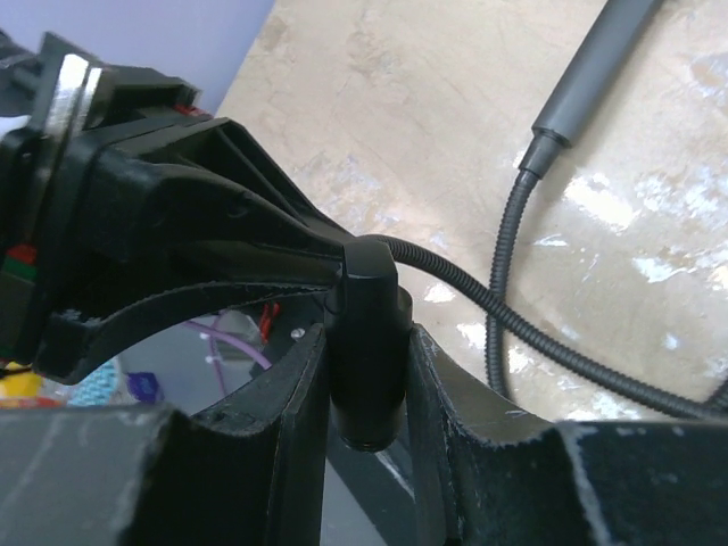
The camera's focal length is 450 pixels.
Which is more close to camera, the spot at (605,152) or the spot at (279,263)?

spot at (279,263)

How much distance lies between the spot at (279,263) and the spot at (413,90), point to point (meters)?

0.316

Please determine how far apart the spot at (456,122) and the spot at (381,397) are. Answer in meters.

0.321

